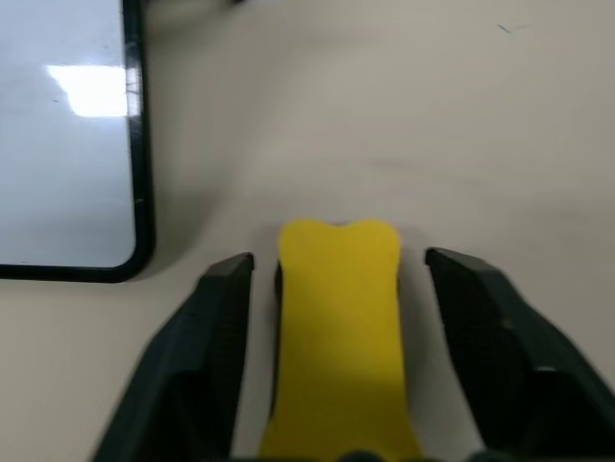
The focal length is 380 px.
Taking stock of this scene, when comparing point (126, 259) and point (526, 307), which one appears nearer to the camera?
point (526, 307)

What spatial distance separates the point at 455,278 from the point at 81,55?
0.111m

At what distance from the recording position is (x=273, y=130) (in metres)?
0.116

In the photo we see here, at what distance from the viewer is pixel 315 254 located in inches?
3.80

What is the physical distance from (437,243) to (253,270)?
54 mm

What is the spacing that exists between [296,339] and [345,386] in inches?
0.59

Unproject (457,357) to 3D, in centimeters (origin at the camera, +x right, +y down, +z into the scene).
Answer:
(3.7, 3.0, 8.9)

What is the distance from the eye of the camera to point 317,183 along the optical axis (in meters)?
0.114

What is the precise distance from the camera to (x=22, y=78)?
0.328 ft

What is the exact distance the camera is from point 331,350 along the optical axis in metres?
0.086

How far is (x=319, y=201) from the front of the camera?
11.3 cm

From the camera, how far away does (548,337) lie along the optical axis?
0.066 metres

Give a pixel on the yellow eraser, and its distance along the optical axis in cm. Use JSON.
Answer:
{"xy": [338, 328], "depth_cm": 8.8}

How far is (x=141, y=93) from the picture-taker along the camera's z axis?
0.098 meters

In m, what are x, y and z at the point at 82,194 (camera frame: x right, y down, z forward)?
(-0.059, -0.010, 0.101)

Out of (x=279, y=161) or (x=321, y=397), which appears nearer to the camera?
(x=321, y=397)

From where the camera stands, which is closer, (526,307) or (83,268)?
(526,307)

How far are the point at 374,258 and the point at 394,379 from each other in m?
0.029
